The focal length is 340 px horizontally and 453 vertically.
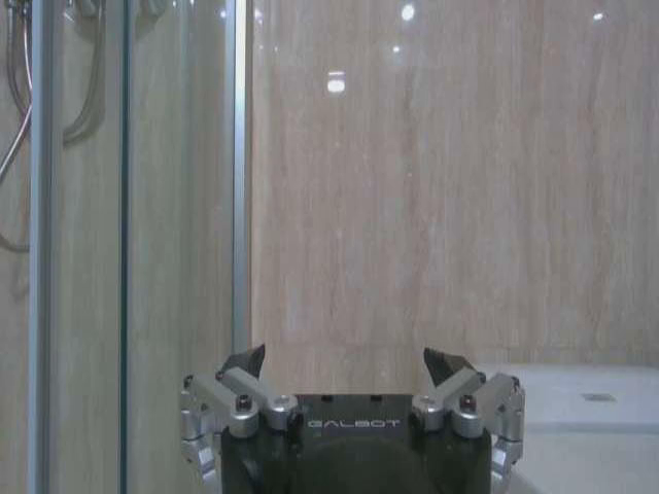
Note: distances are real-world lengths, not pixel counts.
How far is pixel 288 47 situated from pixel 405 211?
14.50 inches

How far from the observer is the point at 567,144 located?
0.716 meters

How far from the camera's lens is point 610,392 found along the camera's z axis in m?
0.473

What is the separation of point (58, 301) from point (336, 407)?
0.855ft

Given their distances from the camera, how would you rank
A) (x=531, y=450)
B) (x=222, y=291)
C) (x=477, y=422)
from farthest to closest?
(x=222, y=291) → (x=531, y=450) → (x=477, y=422)

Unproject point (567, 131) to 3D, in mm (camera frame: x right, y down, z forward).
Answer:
(499, -205, 717)

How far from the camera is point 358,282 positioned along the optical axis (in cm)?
71.0

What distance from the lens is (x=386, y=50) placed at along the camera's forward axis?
0.727m

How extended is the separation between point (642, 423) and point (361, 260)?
18.17 inches

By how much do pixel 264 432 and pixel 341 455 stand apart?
0.030 meters

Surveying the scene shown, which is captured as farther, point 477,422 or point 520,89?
point 520,89

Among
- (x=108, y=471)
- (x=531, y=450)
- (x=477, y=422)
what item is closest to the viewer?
(x=477, y=422)

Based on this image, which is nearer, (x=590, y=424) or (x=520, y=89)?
(x=590, y=424)

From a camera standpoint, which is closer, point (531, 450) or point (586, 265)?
point (531, 450)

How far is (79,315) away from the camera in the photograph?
288 mm

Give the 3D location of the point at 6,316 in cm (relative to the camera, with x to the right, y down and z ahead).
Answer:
(-68.7, 9.0, 70.2)

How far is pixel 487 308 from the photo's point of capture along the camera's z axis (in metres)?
0.707

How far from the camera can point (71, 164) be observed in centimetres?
27.6

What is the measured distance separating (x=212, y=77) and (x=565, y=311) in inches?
31.37

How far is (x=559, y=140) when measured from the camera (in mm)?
716

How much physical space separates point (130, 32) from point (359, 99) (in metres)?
0.473

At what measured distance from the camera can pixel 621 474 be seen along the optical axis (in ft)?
1.200

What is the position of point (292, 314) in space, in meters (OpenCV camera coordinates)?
(-0.088, 0.090, 0.707)
